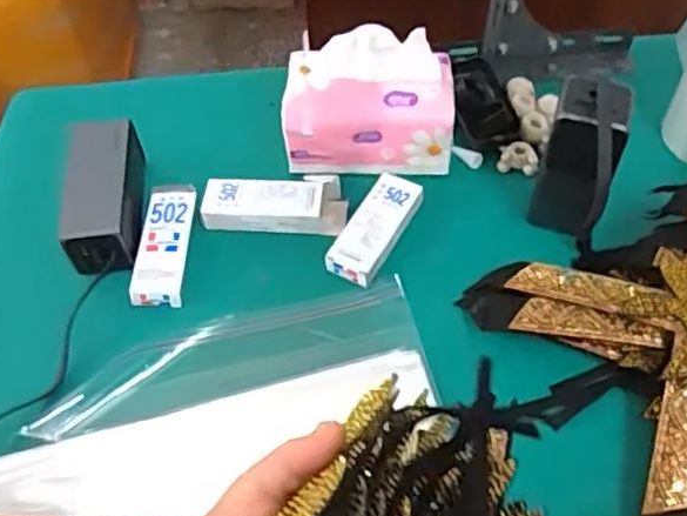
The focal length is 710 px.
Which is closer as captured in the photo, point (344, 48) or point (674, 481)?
point (674, 481)

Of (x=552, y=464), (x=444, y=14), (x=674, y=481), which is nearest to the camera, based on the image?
(x=674, y=481)

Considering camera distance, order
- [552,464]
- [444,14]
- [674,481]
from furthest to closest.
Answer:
[444,14] > [552,464] > [674,481]

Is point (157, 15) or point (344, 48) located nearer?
point (344, 48)

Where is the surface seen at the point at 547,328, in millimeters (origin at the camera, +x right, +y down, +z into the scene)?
(149, 51, 514)

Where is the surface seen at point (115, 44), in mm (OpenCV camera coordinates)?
(-489, -463, 1546)

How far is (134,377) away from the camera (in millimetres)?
524

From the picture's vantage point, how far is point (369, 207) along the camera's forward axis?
592 mm

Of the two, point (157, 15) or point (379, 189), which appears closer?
point (379, 189)

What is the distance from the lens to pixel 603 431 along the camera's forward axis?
494mm

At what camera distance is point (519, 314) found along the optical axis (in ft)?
1.707

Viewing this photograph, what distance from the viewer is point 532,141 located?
2.088 feet

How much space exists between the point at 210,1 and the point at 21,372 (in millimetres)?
1557

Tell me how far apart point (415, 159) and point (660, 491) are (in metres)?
0.315

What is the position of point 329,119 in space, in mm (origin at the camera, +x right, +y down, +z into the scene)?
(-11, -115, 586)

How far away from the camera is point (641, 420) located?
49.2 cm

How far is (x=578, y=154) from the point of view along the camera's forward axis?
51.2 cm

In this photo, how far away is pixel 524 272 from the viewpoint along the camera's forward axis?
53.6 cm

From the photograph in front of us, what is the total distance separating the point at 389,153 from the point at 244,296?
0.173 m

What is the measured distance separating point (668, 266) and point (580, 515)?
0.182 m

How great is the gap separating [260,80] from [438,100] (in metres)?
0.215

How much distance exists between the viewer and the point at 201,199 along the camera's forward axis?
60.7cm

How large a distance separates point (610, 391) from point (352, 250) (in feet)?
0.717
